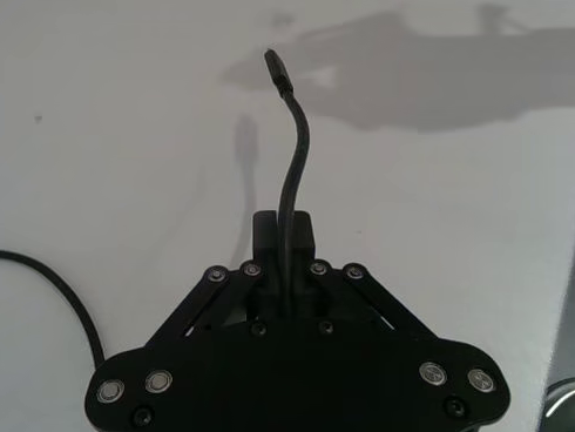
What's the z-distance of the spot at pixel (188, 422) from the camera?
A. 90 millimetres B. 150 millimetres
A. 90 millimetres
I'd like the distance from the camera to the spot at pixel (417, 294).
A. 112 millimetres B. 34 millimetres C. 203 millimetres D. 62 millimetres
C. 203 millimetres
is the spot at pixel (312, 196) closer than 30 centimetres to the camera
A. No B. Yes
B. Yes
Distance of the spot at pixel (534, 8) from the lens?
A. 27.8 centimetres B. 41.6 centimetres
A. 27.8 centimetres
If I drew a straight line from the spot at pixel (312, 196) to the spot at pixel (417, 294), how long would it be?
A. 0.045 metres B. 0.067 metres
B. 0.067 metres
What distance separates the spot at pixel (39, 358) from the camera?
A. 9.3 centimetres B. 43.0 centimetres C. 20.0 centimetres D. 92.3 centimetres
C. 20.0 centimetres
